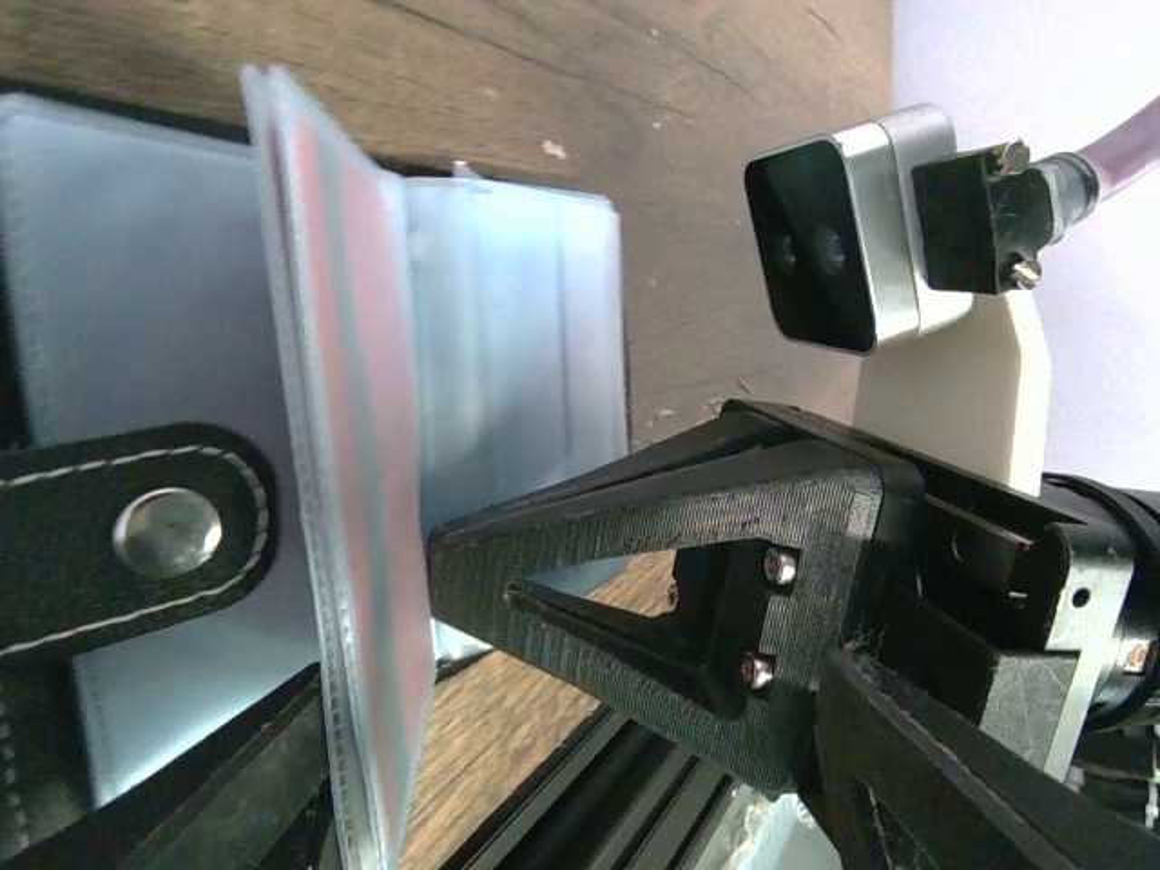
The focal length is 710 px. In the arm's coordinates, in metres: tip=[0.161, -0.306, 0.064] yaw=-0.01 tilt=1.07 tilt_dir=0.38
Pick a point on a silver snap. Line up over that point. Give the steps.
Silver snap: at (167, 533)
Where the gripper would land: (420, 654)
Error right in the image ≈ -0.036 m
Error up in the image ≈ 0.027 m
Image right, in the arm's axes = (cos(yaw), sin(yaw)) = (cos(-0.01), sin(-0.01)) = (1.000, -0.010)
Image up, in the arm's axes = (-sin(yaw), cos(yaw)) = (0.010, 1.000)
Move = error right · image right + error up · image up = -0.036 · (1.000, -0.010) + 0.027 · (0.010, 1.000) = (-0.036, 0.027) m
Goal = tip + move = (0.161, -0.306) + (-0.036, 0.027) = (0.125, -0.279) m
Length of the move = √((-0.036)² + 0.027²) = 0.045 m
Lined up before moving (within 0.02 m)? 0.045 ≥ 0.02, so no
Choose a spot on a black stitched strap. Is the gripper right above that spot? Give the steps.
Black stitched strap: at (69, 597)
Where the gripper would land: (420, 654)
Error right in the image ≈ -0.045 m
Error up in the image ≈ 0.022 m
Image right, in the arm's axes = (cos(yaw), sin(yaw)) = (cos(-0.01), sin(-0.01)) = (1.000, -0.010)
Image up, in the arm's axes = (-sin(yaw), cos(yaw)) = (0.010, 1.000)
Move = error right · image right + error up · image up = -0.045 · (1.000, -0.010) + 0.022 · (0.010, 1.000) = (-0.045, 0.022) m
Goal = tip + move = (0.161, -0.306) + (-0.045, 0.022) = (0.116, -0.284) m
Length of the move = √((-0.045)² + 0.022²) = 0.050 m
Lined up (within 0.02 m)? 0.050 ≥ 0.02, so no
